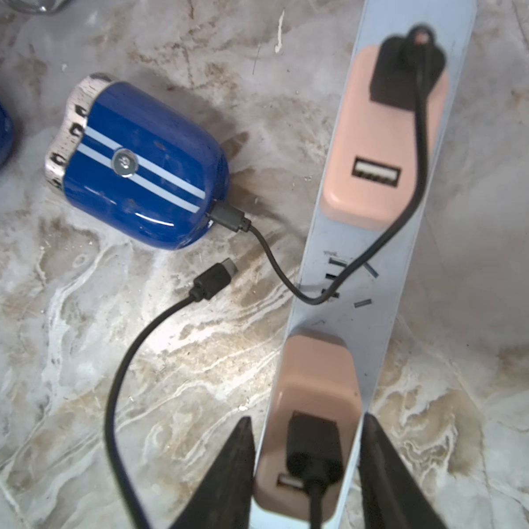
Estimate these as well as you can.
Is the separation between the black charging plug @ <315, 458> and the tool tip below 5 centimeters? yes
